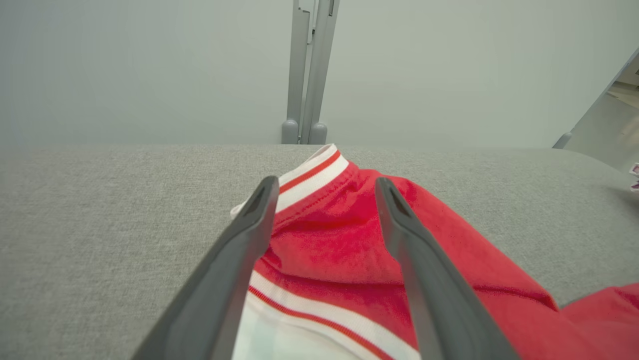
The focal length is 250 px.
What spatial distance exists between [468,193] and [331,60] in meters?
0.377

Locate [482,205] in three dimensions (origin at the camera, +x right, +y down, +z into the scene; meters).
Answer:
(0.169, 0.036, 0.247)

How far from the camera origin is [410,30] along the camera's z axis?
49.0 cm

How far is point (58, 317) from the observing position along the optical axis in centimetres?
11.8

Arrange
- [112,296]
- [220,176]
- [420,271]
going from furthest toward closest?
[220,176], [112,296], [420,271]

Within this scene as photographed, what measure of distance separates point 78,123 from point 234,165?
49.4cm

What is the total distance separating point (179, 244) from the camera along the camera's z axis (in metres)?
0.163

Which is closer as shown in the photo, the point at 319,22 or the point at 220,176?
the point at 220,176

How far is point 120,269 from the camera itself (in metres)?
0.144

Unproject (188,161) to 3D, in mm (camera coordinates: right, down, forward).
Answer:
(-130, -10, 240)

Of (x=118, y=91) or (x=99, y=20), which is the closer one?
(x=99, y=20)

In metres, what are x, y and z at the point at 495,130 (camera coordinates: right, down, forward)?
(0.545, -0.124, 0.739)

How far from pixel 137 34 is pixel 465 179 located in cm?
57.0

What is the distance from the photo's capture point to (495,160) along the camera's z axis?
1.145ft

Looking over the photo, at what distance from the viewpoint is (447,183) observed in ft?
0.890

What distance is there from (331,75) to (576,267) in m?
0.479

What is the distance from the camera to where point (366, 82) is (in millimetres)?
547

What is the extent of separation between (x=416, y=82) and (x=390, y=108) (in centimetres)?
8.2

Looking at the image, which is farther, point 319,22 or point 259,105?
point 259,105

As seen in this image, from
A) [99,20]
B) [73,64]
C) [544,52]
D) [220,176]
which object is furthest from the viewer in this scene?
[544,52]

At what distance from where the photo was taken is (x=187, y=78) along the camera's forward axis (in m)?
0.480

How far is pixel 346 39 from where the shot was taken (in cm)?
48.1

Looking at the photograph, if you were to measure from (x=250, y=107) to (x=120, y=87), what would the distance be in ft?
0.826
